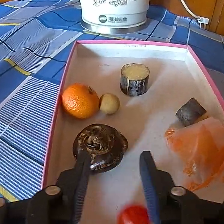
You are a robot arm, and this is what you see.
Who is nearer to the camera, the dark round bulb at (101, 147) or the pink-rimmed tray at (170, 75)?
the dark round bulb
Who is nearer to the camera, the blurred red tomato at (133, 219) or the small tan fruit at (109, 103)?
the blurred red tomato
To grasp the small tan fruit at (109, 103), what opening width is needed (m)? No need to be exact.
approximately 0.02 m
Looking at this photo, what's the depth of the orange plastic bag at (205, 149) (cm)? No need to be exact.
approximately 13 cm
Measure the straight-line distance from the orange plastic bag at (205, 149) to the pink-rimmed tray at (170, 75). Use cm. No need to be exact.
approximately 16 cm
